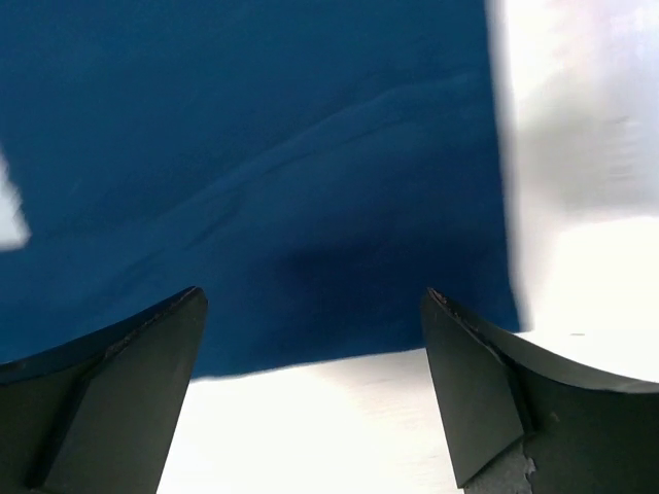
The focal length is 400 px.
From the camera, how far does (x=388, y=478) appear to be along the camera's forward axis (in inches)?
9.91

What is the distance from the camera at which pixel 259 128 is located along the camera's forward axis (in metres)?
0.201

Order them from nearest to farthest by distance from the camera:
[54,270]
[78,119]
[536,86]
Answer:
[536,86], [78,119], [54,270]

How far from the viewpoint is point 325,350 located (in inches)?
9.10

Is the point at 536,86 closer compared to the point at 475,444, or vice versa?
the point at 475,444

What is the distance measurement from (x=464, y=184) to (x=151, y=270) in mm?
176

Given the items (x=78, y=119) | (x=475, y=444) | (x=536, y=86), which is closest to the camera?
(x=475, y=444)

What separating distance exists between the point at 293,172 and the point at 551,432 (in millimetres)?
167

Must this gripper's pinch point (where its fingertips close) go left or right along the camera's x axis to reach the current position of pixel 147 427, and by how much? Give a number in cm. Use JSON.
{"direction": "left", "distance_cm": 4.0}

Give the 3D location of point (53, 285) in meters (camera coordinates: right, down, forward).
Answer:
(-0.165, 0.019, 0.238)

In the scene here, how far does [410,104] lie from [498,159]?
0.050 metres

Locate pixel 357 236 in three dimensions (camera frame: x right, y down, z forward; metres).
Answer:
(0.015, -0.009, 0.211)

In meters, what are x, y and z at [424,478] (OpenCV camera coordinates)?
(0.059, 0.140, 0.249)

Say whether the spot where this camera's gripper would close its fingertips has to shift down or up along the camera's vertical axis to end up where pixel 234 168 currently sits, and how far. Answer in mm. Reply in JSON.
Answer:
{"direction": "up", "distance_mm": 60}

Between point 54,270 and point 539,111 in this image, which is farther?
point 54,270

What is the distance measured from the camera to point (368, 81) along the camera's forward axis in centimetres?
18.9

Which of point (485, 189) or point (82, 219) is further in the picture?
point (82, 219)

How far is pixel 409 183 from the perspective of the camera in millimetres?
200

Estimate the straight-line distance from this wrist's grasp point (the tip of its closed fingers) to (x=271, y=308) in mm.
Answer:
83

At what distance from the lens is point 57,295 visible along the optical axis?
0.239m

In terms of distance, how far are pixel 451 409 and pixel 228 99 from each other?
170 mm

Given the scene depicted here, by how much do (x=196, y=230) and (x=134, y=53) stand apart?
9.2cm

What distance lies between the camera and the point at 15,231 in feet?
0.758

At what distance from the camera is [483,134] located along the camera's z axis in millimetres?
190

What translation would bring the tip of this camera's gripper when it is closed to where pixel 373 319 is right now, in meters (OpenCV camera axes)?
(0.030, 0.020, 0.073)

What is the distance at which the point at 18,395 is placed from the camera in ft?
0.197

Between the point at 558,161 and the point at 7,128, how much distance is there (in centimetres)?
28.3
